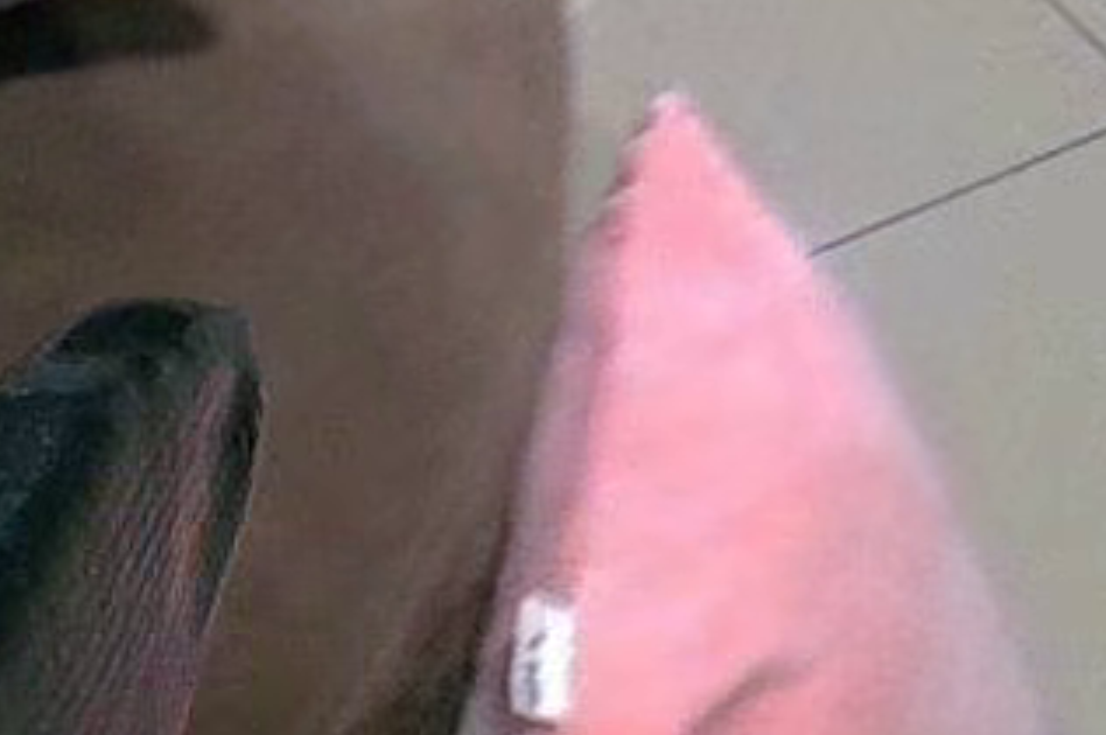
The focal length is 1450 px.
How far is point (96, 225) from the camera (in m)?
0.369
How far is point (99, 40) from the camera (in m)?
0.398
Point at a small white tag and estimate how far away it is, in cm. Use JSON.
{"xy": [544, 645], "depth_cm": 37.1}
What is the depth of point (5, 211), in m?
0.368
